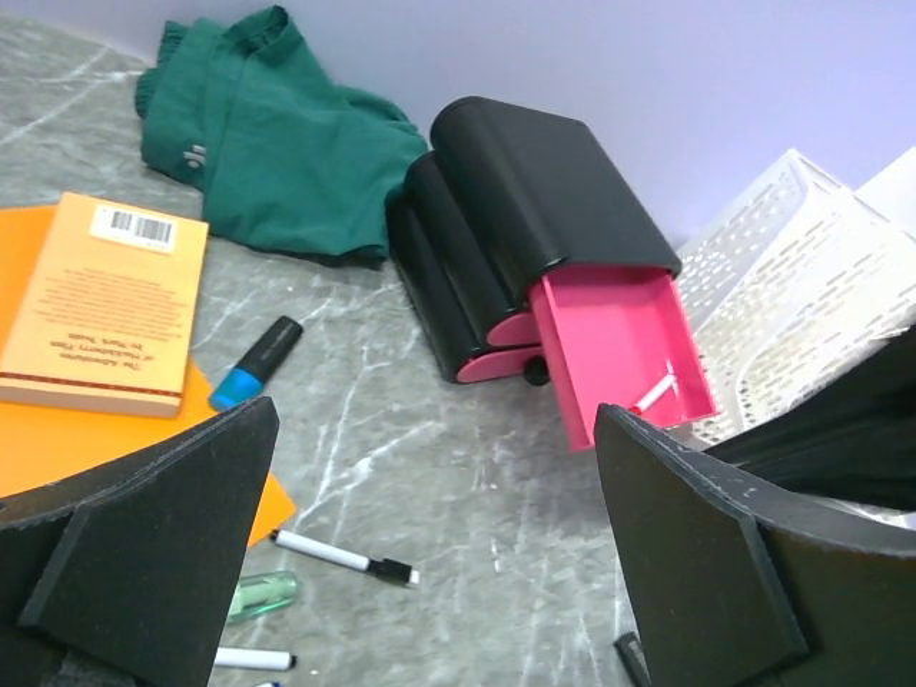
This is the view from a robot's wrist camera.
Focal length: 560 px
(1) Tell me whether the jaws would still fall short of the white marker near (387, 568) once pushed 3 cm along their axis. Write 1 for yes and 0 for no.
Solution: 1
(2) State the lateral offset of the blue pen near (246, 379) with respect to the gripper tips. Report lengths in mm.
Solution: Left by 156 mm
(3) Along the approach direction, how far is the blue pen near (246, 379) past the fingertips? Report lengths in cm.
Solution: 16.9 cm
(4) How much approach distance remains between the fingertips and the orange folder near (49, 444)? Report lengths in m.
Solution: 0.092 m
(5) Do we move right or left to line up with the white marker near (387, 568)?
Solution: Left
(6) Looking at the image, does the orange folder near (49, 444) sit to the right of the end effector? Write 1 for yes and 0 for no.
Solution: 0
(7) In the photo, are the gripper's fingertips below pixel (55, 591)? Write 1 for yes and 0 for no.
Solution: 0
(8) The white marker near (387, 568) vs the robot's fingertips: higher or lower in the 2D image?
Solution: Lower
